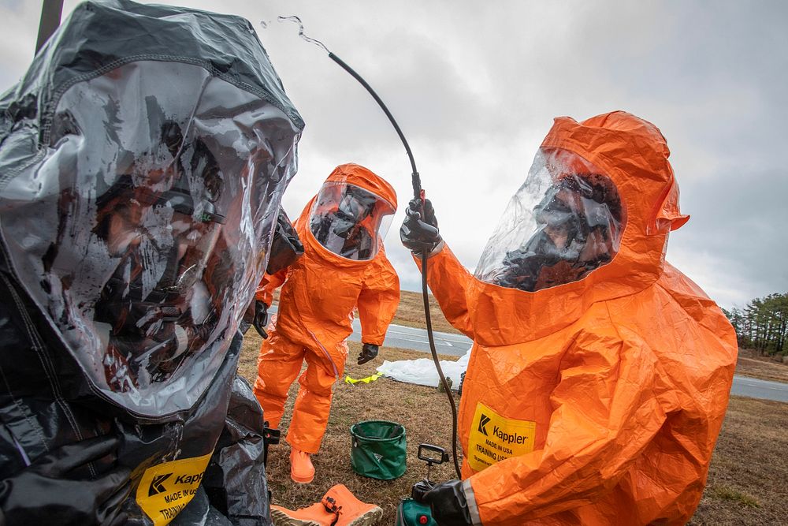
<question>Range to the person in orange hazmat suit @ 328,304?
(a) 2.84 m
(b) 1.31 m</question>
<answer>(a)</answer>
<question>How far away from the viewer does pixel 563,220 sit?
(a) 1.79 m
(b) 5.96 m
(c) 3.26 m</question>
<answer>(a)</answer>
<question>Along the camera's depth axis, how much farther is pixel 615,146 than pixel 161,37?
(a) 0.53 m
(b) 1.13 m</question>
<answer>(a)</answer>
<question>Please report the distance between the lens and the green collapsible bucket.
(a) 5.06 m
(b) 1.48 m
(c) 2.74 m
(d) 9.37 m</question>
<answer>(c)</answer>
